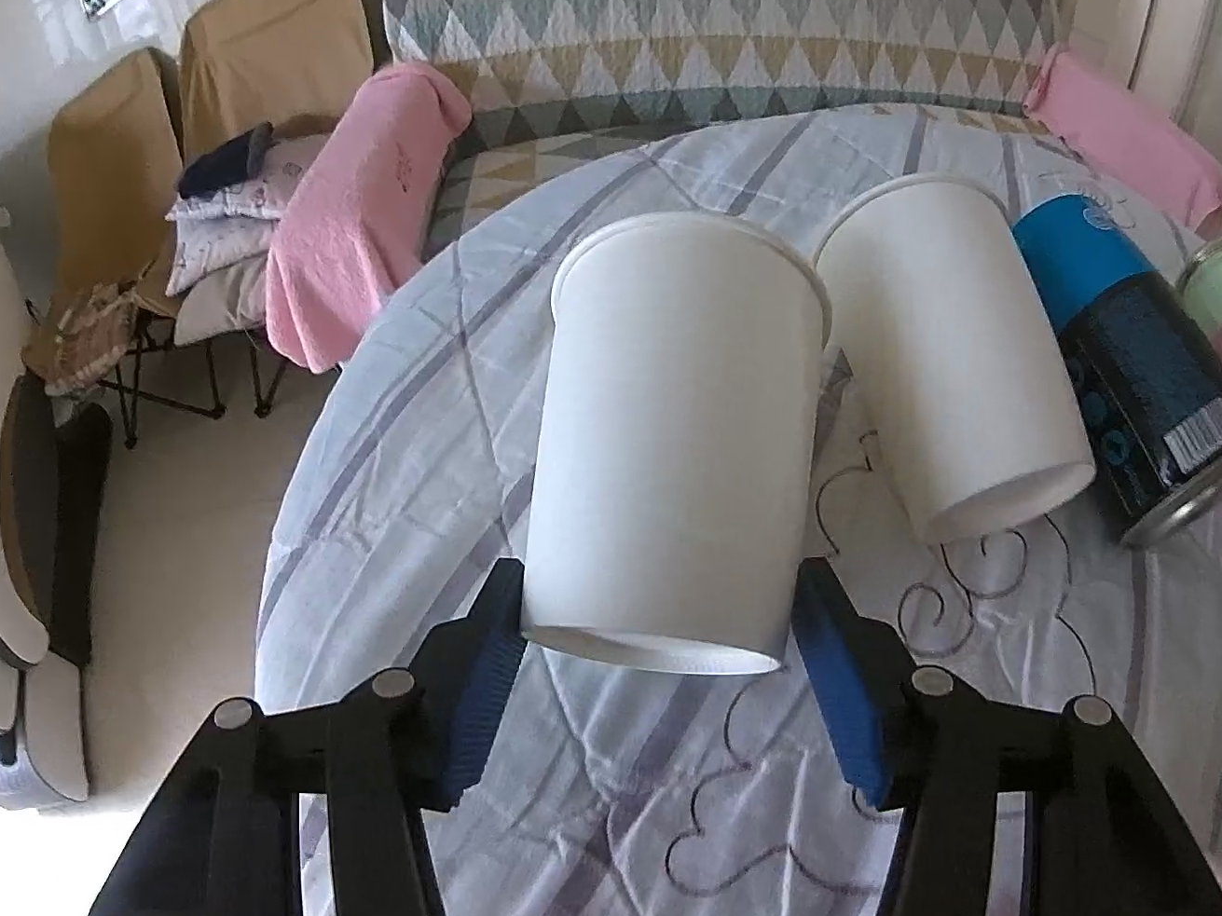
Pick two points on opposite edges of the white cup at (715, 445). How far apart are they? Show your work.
True size ≈ 5.2 cm
Opposite edges: (542, 427), (810, 456)
Size in pixels = √((810 - 542)² + (456 - 427)²) = 270 px
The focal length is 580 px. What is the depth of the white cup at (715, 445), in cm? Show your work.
Distance from the camera = focal length × true size / size in pixels = 580 × 5.2 / 270 = 11.2 cm
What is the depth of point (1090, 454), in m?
0.112
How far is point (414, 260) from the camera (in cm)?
66.6
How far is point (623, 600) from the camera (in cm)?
8.8
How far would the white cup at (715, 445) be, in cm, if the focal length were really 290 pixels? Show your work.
Distance from the camera = focal length × true size / size in pixels = 290 × 5.2 / 270 = 5.6 cm
